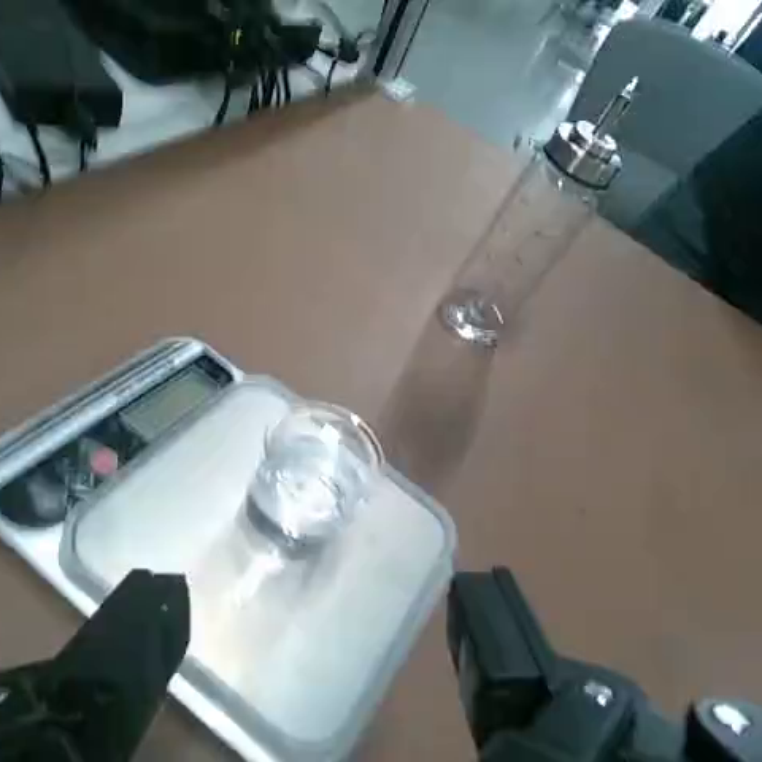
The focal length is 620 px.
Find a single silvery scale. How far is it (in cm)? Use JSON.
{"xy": [167, 524], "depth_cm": 27.1}
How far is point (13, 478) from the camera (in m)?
0.269
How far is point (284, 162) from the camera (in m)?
0.570
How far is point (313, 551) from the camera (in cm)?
28.9
